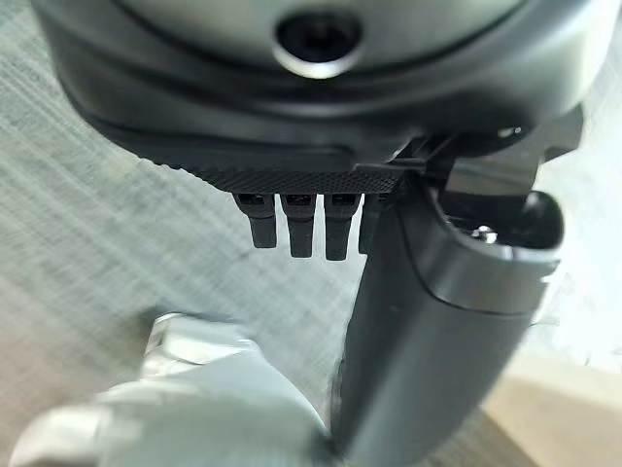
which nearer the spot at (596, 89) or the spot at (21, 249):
The spot at (21, 249)
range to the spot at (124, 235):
0.572 m
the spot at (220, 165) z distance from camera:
0.065 m
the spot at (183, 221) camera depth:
0.606 m
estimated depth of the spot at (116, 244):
0.567 m
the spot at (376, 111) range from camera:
0.049 m
